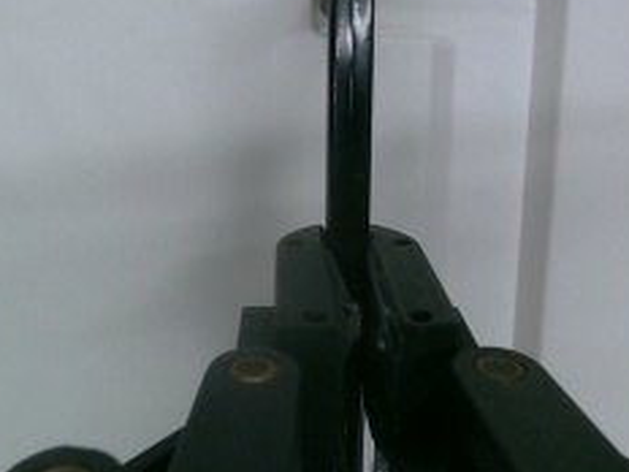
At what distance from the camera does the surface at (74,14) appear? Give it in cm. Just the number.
22.3
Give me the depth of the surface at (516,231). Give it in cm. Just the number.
26.7
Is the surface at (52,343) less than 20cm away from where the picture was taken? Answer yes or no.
no
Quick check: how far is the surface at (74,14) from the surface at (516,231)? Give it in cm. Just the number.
20.6
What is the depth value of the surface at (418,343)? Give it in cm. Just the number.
7.9
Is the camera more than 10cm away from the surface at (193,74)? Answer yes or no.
yes
